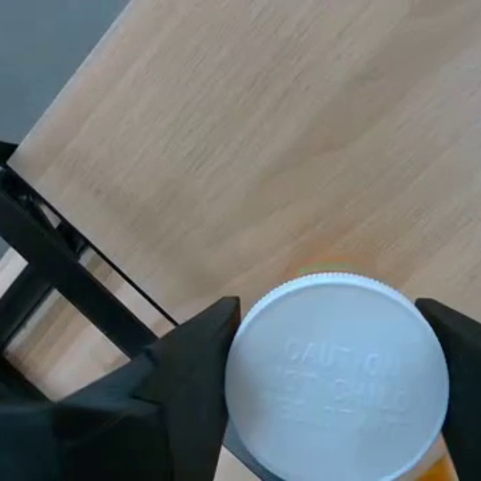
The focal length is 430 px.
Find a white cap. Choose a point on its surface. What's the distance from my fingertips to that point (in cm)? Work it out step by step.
Where the fingertips would meet: at (335, 319), depth ≈ 11.0 cm
White cap: at (336, 389), depth ≈ 8.7 cm
Ahead = object depth − fingertip depth = 8.7 − 11.0 = -2.3 cm
Right of the fingertips ≈ -0.2 cm
Down from the fingertips ≈ 1.0 cm
Total distance = √(ahead² + right² + down²) = √((-2.3)² + (-0.2)² + 1.0²) = 2.5 cm
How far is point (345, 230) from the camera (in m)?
0.15
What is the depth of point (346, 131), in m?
0.15
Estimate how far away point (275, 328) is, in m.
0.09
